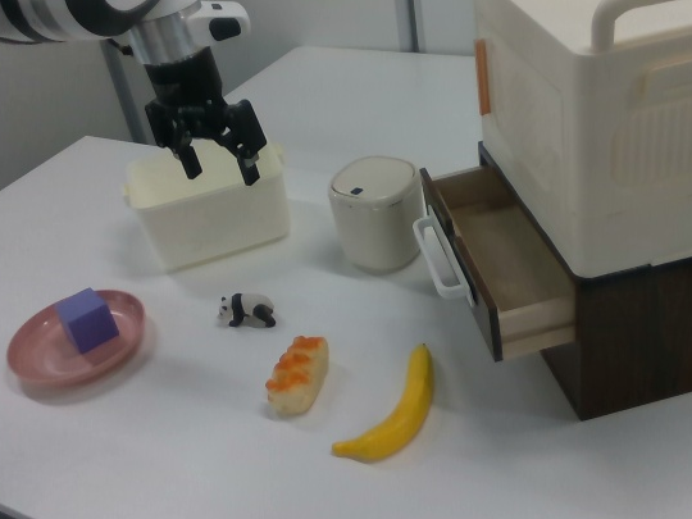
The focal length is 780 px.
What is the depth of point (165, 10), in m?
0.800
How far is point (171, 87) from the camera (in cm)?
84.8
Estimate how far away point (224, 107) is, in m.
0.878
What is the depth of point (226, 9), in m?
0.840
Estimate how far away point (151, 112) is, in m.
0.922
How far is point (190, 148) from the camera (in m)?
0.961
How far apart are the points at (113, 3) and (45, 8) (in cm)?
6.1
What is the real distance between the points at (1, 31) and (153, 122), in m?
0.211
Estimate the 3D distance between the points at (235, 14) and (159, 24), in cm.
8.1
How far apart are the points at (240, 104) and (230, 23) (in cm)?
8.8
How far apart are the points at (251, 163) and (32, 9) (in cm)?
28.5
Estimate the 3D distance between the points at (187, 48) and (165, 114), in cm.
12.7
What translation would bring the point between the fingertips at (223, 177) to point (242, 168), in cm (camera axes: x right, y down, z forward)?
3.2, -0.8, -4.4
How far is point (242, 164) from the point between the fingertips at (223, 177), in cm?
5.8
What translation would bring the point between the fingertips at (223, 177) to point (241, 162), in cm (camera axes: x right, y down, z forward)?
3.1, -1.5, -4.9
